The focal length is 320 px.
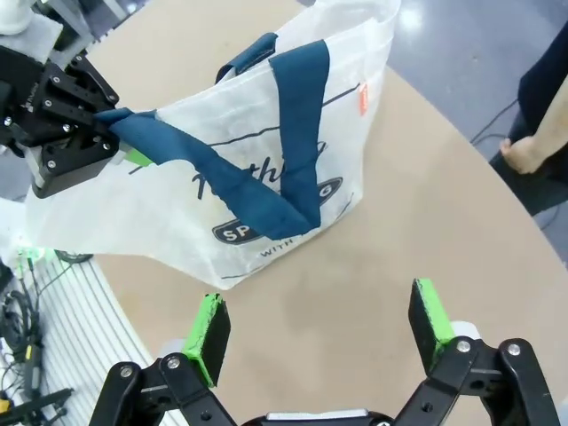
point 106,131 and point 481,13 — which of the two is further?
point 481,13

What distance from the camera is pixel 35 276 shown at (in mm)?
695

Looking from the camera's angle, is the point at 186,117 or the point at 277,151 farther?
the point at 277,151

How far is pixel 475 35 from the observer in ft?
4.224

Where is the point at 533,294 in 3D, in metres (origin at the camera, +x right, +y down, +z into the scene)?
(0.384, 0.116, 0.382)

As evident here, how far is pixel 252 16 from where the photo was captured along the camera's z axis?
1.821ft

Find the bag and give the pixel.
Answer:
(266, 177)

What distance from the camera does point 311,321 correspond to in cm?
42.9

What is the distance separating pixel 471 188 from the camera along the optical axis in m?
0.430

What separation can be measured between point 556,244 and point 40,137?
1.599m

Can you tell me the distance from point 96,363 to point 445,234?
77.5cm

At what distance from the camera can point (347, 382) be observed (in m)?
0.405

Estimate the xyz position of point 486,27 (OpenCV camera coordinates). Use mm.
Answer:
(1100, -1042, 1285)

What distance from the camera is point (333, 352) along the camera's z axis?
0.416 meters

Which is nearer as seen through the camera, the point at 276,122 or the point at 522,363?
the point at 522,363

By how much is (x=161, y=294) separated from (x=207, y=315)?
40.2 centimetres

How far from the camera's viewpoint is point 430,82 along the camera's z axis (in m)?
1.287

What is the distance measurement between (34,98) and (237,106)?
0.132m
